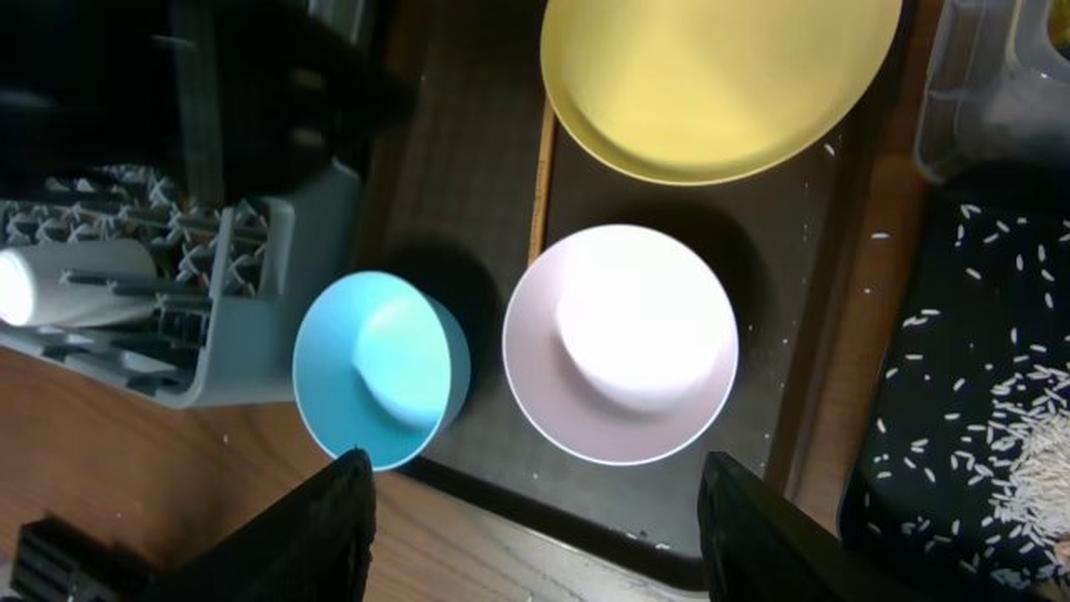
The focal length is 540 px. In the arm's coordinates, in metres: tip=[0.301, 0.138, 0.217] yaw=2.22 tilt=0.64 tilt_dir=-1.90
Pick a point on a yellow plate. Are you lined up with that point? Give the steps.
Yellow plate: pixel (699, 86)
Spot straight below the gripper: (683, 399)
Error right in the image: about 0.012 m
Error up in the image: about 0.174 m
Image right, in the arm's axes = (cos(yaw), sin(yaw)) = (cos(2.22), sin(2.22)) = (-0.605, 0.797)
Image up, in the arm's axes = (-sin(yaw), cos(yaw)) = (-0.797, -0.605)
Move = error right * image right + error up * image up = 0.012 * (-0.605, 0.797) + 0.174 * (-0.797, -0.605) = (-0.146, -0.096) m
Goal = tip + move = (0.301, 0.138) + (-0.146, -0.096) = (0.155, 0.042) m
Distance to move = sqrt((-0.146)^2 + (-0.096)^2) = 0.175 m
Lined up (within 0.02 m)? 0.175 >= 0.02, so no
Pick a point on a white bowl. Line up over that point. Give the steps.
White bowl: pixel (619, 340)
Spot straight below the gripper: (683, 399)
Error right in the image: about -0.036 m
Error up in the image: about 0.031 m
Image right, in the arm's axes = (cos(yaw), sin(yaw)) = (cos(2.22), sin(2.22)) = (-0.605, 0.797)
Image up, in the arm's axes = (-sin(yaw), cos(yaw)) = (-0.797, -0.605)
Move = error right * image right + error up * image up = -0.036 * (-0.605, 0.797) + 0.031 * (-0.797, -0.605) = (-0.003, -0.047) m
Goal = tip + move = (0.301, 0.138) + (-0.003, -0.047) = (0.298, 0.091) m
Distance to move = sqrt((-0.003)^2 + (-0.047)^2) = 0.047 m
Lined up before the move (within 0.02 m)? 0.047 >= 0.02, so no
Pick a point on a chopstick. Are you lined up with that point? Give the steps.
Chopstick: pixel (540, 209)
Spot straight below the gripper: (683, 399)
Error right in the image: about -0.086 m
Error up in the image: about 0.113 m
Image right, in the arm's axes = (cos(yaw), sin(yaw)) = (cos(2.22), sin(2.22)) = (-0.605, 0.797)
Image up, in the arm's axes = (-sin(yaw), cos(yaw)) = (-0.797, -0.605)
Move = error right * image right + error up * image up = -0.086 * (-0.605, 0.797) + 0.113 * (-0.797, -0.605) = (-0.038, -0.137) m
Goal = tip + move = (0.301, 0.138) + (-0.038, -0.137) = (0.263, 0.001) m
Distance to move = sqrt((-0.038)^2 + (-0.137)^2) = 0.142 m
Lined up (within 0.02 m)? 0.142 >= 0.02, so no
